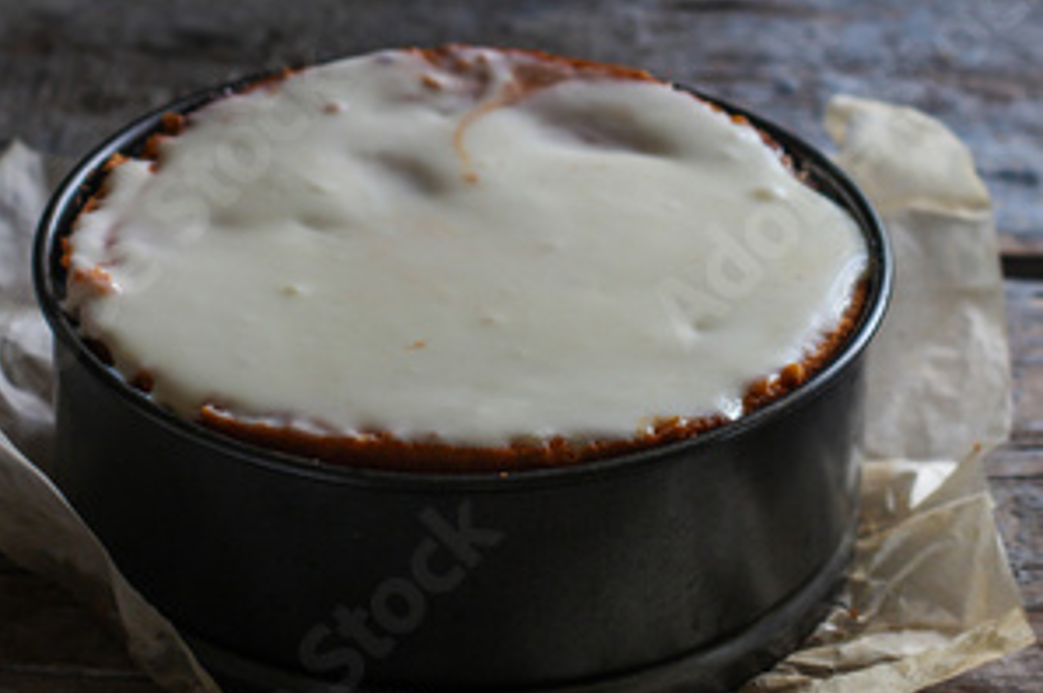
Could you estimate how far the cake at <463, 264> is from the camera?
A. 433 mm B. 223 mm C. 839 mm D. 115 mm

C

What's the span of the cake at <463, 264> along its longest direction?
A. 120 mm B. 204 mm

B

